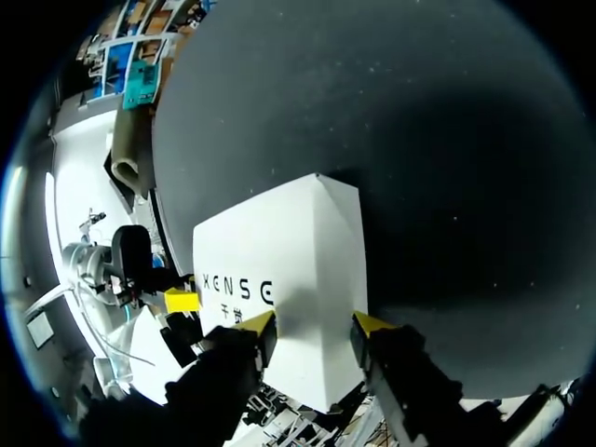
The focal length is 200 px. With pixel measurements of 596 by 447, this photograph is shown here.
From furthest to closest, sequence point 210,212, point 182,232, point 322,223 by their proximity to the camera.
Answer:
point 182,232
point 210,212
point 322,223

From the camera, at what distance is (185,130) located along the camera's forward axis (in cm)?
26.8

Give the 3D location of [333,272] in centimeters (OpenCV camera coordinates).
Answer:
(1.2, 1.7, 9.5)

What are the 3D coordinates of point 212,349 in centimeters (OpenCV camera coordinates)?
(-3.9, 4.4, 6.1)

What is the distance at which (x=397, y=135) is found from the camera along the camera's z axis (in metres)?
0.094

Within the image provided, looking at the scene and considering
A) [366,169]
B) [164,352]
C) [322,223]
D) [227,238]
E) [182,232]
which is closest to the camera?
[322,223]

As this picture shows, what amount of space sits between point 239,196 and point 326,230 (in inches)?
5.85

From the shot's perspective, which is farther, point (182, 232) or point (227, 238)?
point (182, 232)

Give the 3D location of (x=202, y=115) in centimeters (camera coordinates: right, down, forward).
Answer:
(-16.1, -18.3, 21.6)

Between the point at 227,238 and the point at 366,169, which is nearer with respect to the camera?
the point at 366,169

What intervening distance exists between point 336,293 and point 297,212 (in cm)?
4.5

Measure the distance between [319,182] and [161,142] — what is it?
0.634 meters

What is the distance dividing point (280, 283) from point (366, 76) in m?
0.136

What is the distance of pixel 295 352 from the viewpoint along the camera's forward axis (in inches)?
3.80

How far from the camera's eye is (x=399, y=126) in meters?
0.091

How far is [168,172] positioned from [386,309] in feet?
1.890

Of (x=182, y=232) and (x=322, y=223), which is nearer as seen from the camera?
(x=322, y=223)

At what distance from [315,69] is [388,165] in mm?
92

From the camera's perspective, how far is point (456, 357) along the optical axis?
10.2 centimetres

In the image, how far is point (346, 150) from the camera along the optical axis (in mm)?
116

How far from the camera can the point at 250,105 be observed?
0.154m

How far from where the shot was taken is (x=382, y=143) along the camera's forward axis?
10.1 cm

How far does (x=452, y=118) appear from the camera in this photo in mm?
69
